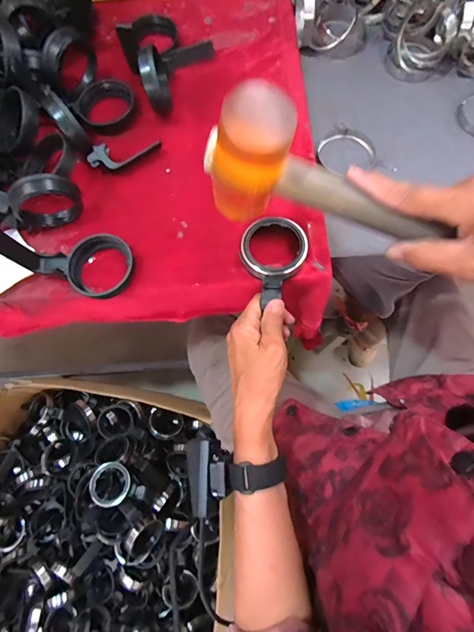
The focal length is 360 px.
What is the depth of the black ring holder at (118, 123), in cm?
46.2
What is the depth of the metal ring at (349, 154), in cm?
45.2
